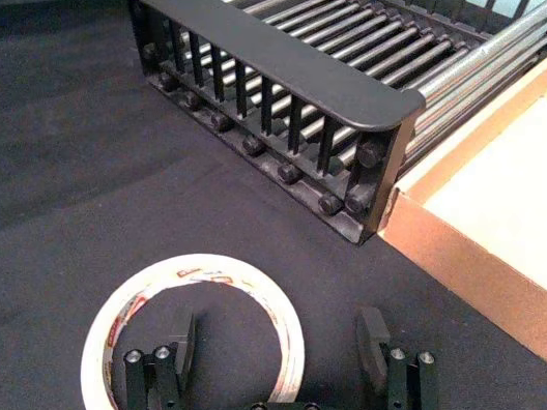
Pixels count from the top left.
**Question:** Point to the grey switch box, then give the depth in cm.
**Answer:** I can't find the grey switch box in this picture.

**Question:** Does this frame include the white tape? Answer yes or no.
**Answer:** yes

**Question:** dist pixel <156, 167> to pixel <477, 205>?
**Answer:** 19.4 cm

